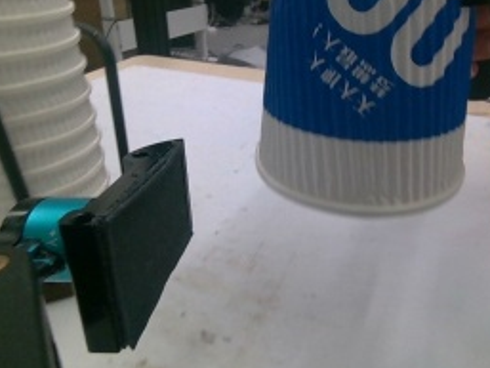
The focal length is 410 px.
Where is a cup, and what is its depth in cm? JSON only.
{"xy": [363, 75], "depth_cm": 11.1}
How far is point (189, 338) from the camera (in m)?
0.205
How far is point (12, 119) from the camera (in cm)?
18.8
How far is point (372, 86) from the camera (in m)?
0.111
